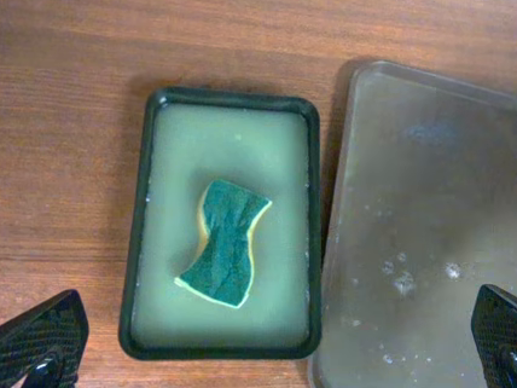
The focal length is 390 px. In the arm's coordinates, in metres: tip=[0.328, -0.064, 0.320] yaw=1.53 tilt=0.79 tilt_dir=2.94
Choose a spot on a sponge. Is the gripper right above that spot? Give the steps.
Sponge: at (224, 243)
Spot straight below the gripper: (230, 303)
Gap right in the image ≈ -0.009 m
Gap up in the image ≈ 0.058 m
Image right, in the arm's axes = (cos(yaw), sin(yaw)) = (cos(1.53), sin(1.53)) = (0.041, 0.999)
Image up, in the arm's axes = (-sin(yaw), cos(yaw)) = (-0.999, 0.041)
Move = gap right × image right + gap up × image up = -0.009 × (0.041, 0.999) + 0.058 × (-0.999, 0.041) = (-0.058, -0.007) m
Target = tip + move = (0.328, -0.064) + (-0.058, -0.007) = (0.270, -0.071) m
Distance to move = √((-0.058)² + (-0.007)²) = 0.058 m
Lined up (within 0.02 m)? 0.058 ≥ 0.02, so no
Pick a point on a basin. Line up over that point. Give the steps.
Basin: at (143, 195)
Spot straight below the gripper: (230, 303)
Gap right in the image ≈ -0.093 m
Gap up in the image ≈ 0.104 m
Image right, in the arm's axes = (cos(yaw), sin(yaw)) = (cos(1.53), sin(1.53)) = (0.041, 0.999)
Image up, in the arm's axes = (-sin(yaw), cos(yaw)) = (-0.999, 0.041)
Move = gap right × image right + gap up × image up = -0.093 × (0.041, 0.999) + 0.104 × (-0.999, 0.041) = (-0.108, -0.089) m
Target = tip + move = (0.328, -0.064) + (-0.108, -0.089) = (0.220, -0.153) m
Distance to move = √((-0.108)² + (-0.089)²) = 0.140 m
Lined up to begin with (within 0.02 m)? 0.140 ≥ 0.02, so no
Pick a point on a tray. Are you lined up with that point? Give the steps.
Tray: at (451, 195)
Spot straight below the gripper: (230, 303)
Gap right in the image ≈ 0.265 m
Gap up in the image ≈ 0.128 m
Image right, in the arm's axes = (cos(yaw), sin(yaw)) = (cos(1.53), sin(1.53)) = (0.041, 0.999)
Image up, in the arm's axes = (-sin(yaw), cos(yaw)) = (-0.999, 0.041)
Move = gap right × image right + gap up × image up = 0.265 × (0.041, 0.999) + 0.128 × (-0.999, 0.041) = (-0.117, 0.270) m
Target = tip + move = (0.328, -0.064) + (-0.117, 0.270) = (0.211, 0.206) m
Distance to move = √((-0.117)² + 0.270²) = 0.294 m
Lined up (within 0.02 m)? 0.294 ≥ 0.02, so no
